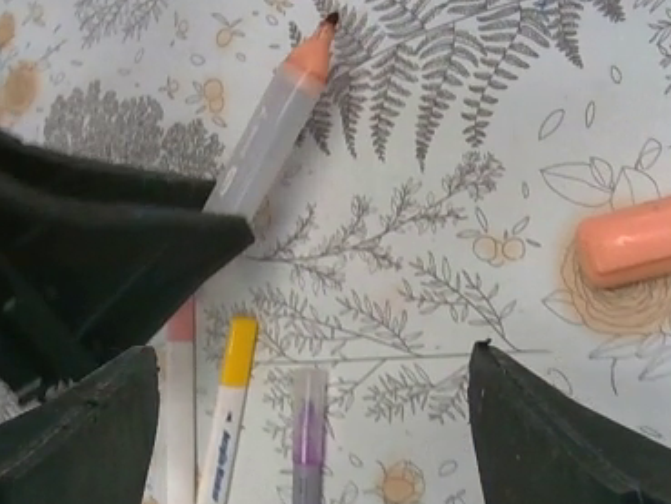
Prompt: Taking depth into account, what's the distance between pixel (644, 168) and pixel (335, 455)?
1. 16.1 centimetres 2. 23.9 centimetres 3. 10.9 centimetres 4. 35.3 centimetres
Response: 1

Prompt: Not the pixel distance, the real one: how far is pixel (75, 99) from pixel (462, 57)?
1. 21.5 centimetres 2. 82.4 centimetres 3. 42.1 centimetres 4. 11.0 centimetres
Response: 1

Prompt: Give me the depth of pixel (351, 84).
1. 29.6 centimetres 2. 13.5 centimetres
Response: 1

Prompt: Which of pixel (462, 57) and pixel (75, 99) is the camera farther from?
1. pixel (75, 99) 2. pixel (462, 57)
Response: 1

Prompt: How far is pixel (644, 168) from where the picture was taken?
1. 11.0 centimetres 2. 24.0 centimetres
Response: 2

Prompt: I'd like the distance from the camera to pixel (335, 455).
1. 7.5 centimetres 2. 3.8 centimetres 3. 29.3 centimetres 4. 14.8 centimetres
Response: 3

Prompt: From the viewpoint of this shot, is pixel (448, 428) under 20 centimetres away?
1. Yes 2. No
Response: 2

Prompt: From this vantage point, how far off is pixel (195, 352)?
1. 33.2 centimetres 2. 14.2 centimetres 3. 21.8 centimetres
Response: 1

